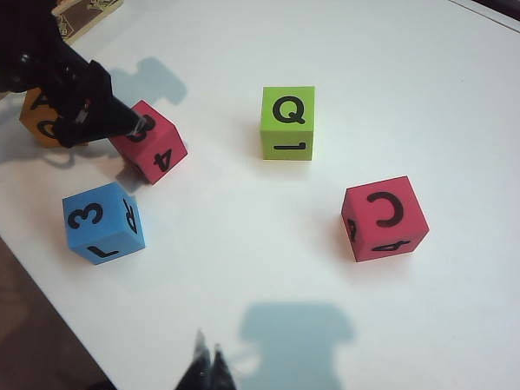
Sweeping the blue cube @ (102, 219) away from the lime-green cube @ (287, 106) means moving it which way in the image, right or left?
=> left
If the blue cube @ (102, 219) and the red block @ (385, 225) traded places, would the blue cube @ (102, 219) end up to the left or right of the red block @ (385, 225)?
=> right
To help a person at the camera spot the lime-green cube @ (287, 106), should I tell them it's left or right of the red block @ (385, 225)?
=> left
